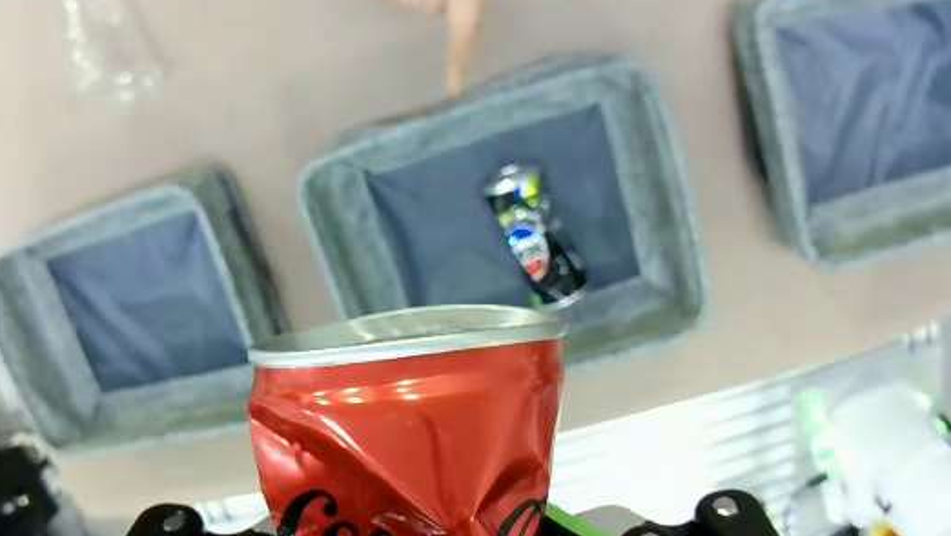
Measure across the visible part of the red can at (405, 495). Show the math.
Actual size: about 4.6 cm
Opposite edges: (265, 495), (545, 495)
Size in pixels = 545 - 265 = 280 px
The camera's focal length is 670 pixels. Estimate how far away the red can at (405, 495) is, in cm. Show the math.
Depth = focal length * actual size / size in pixels = 670 * 4.6 / 280 = 11.0 cm
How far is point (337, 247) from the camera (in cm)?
54.6
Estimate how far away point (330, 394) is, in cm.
10.3
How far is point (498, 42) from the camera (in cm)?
51.7
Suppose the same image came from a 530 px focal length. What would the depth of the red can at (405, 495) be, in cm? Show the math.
Depth = focal length * actual size / size in pixels = 530 * 4.6 / 280 = 8.7 cm
